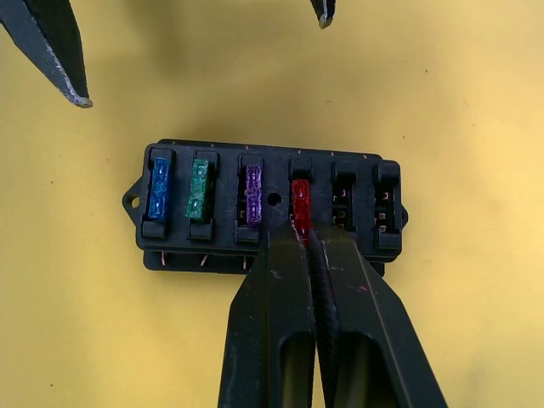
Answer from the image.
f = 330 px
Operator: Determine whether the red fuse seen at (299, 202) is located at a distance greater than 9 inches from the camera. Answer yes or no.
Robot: no
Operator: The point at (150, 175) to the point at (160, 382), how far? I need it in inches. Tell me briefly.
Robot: Around 2.9 inches.
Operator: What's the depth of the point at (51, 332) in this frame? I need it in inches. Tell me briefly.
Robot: Around 4.6 inches.
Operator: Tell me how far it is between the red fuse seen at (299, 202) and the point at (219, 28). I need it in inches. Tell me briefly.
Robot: Close to 3.6 inches.
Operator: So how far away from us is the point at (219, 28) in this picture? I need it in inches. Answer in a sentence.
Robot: I'd estimate 5.7 inches.
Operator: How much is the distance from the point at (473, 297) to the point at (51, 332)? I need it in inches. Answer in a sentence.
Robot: That's roughly 6.4 inches.
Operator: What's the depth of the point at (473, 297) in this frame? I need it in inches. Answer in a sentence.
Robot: It's roughly 5.3 inches from the lens.
